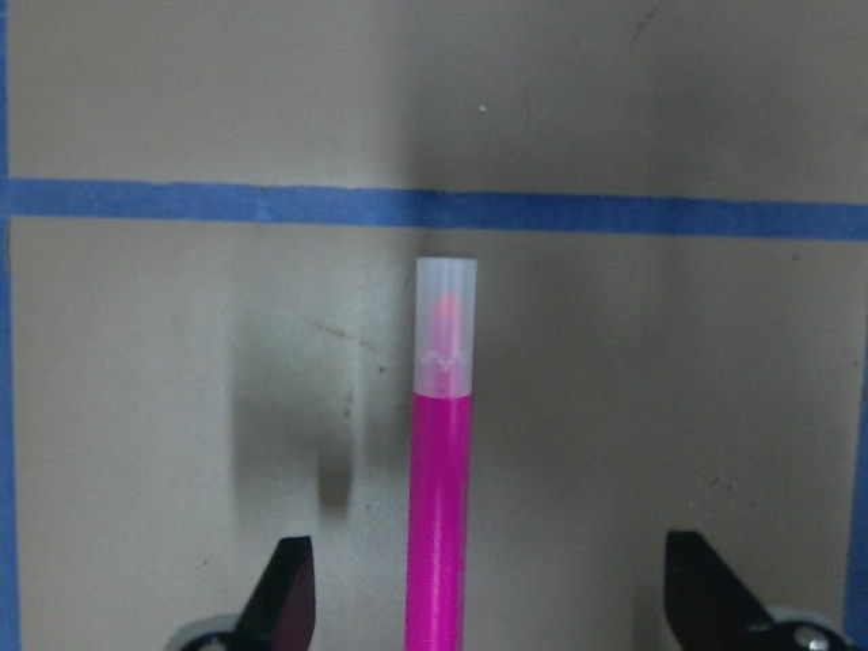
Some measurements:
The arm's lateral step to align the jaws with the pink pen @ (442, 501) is 1.1 centimetres left.
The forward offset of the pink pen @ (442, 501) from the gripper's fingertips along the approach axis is 1.0 centimetres.
